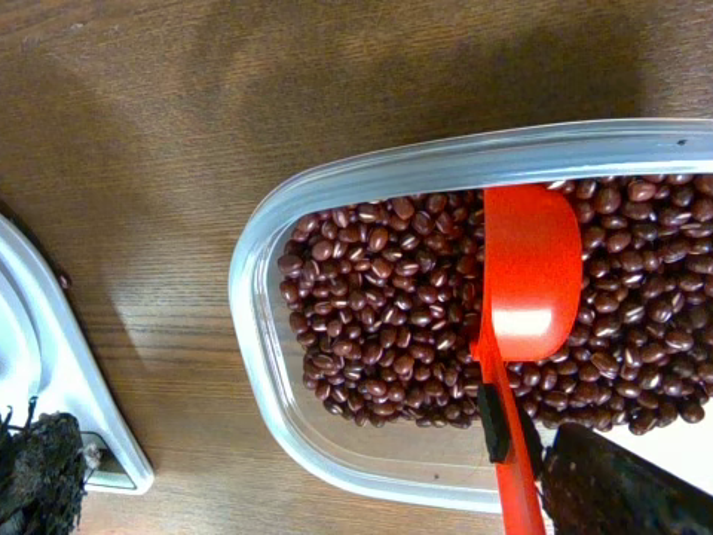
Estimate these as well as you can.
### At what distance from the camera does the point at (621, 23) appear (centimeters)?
Approx. 16.2cm.

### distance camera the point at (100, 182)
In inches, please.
Approx. 8.9in.

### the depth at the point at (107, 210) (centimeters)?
Approx. 23.3cm.

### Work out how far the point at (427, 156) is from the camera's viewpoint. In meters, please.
Approx. 0.123m.

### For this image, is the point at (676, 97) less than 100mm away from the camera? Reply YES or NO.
NO.

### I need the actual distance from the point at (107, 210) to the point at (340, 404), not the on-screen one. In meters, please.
Approx. 0.152m.

